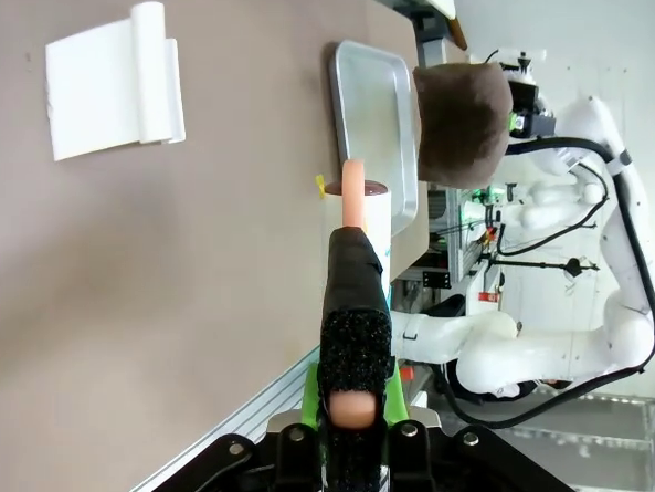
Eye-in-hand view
**Question:** Tell me how far into the scene the spot at (593, 30) sits, measured from the camera.
**Answer:** about 243.3 cm

**Question:** need distance the spot at (384, 330) to the spot at (593, 30)
**Answer:** about 365.6 cm

**Question:** Work out how far the spot at (580, 451) is from the camera's viewpoint.
**Answer:** about 256.5 cm

**Question:** is the spot at (384, 330) nearer to camera compared to the spot at (472, 332)
True or false?
**Answer:** true

